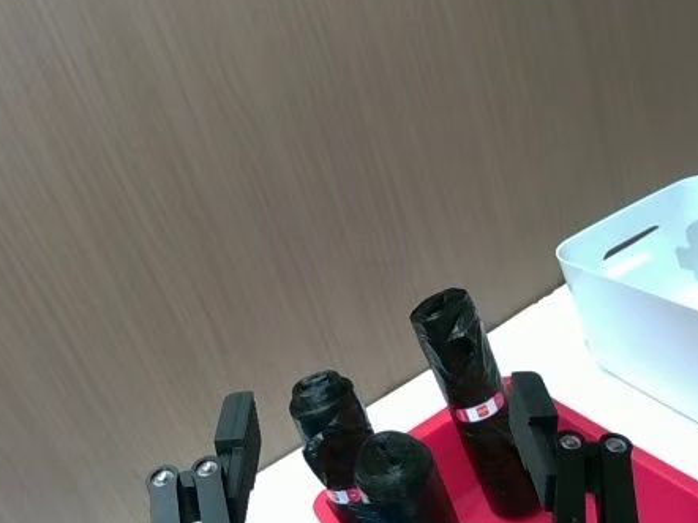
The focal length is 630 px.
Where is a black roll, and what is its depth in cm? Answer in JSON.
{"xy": [444, 321], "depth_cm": 40.1}
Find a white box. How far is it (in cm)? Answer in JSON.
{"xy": [659, 305], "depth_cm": 43.7}
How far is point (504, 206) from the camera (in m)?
0.665
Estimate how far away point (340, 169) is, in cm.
57.6
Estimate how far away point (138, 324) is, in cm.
51.4
